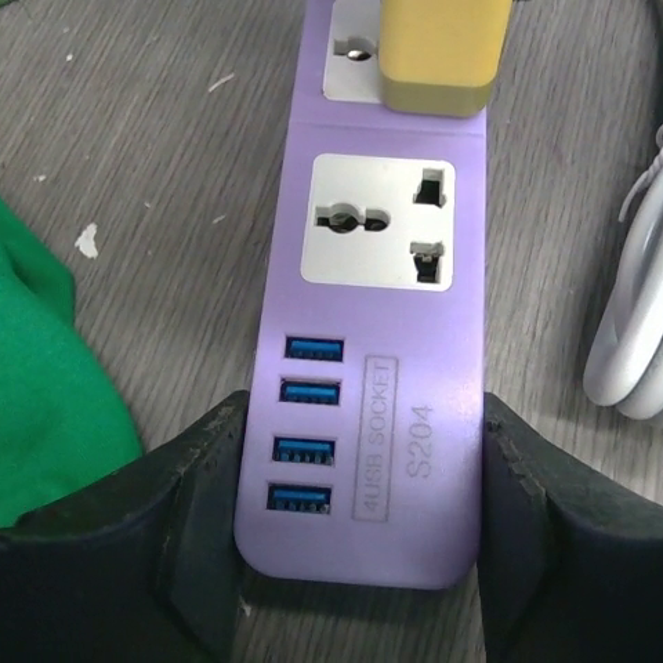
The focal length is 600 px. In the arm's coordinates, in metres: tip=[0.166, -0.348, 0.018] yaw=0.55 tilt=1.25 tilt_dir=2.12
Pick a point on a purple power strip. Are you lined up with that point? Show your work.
Purple power strip: pixel (362, 452)
Spot straight below the gripper: (358, 406)
Gap right in the picture: about 0.002 m
Gap up in the picture: about -0.016 m
Picture right, in the arm's axes = (cos(yaw), sin(yaw)) = (cos(0.55), sin(0.55)) = (0.853, 0.523)
Picture up, in the arm's axes = (-sin(yaw), cos(yaw)) = (-0.523, 0.853)
Move = gap right * picture right + gap up * picture up = 0.002 * (0.853, 0.523) + (-0.016) * (-0.523, 0.853) = (0.010, -0.013) m
Target = tip + move = (0.166, -0.348) + (0.010, -0.013) = (0.176, -0.361) m
Length of the move = sqrt(0.010^2 + (-0.013)^2) = 0.016 m
Lined up (within 0.02 m)? 0.016 < 0.02, so yes
